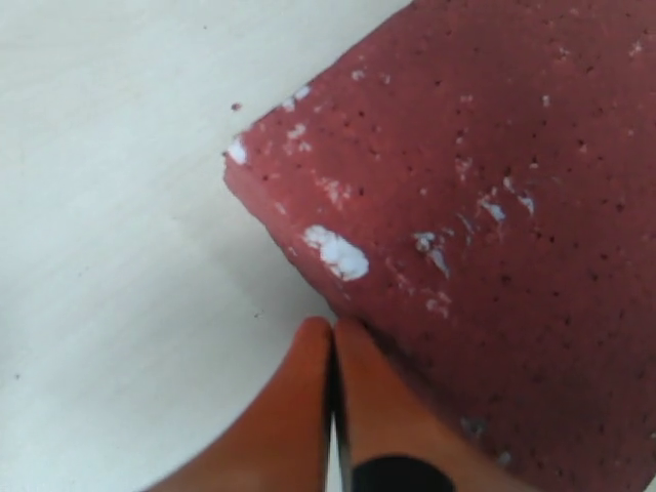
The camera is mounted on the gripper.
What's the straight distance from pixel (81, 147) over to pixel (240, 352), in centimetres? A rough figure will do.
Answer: About 7 centimetres, straight-line.
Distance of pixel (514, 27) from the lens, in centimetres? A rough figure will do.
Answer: It's 12 centimetres away.
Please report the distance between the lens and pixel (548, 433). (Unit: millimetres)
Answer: Approximately 109 millimetres.
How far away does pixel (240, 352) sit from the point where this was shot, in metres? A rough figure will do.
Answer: It's roughly 0.15 metres from the lens.
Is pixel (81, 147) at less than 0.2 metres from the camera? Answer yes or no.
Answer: yes
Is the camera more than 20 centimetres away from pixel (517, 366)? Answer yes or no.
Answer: no
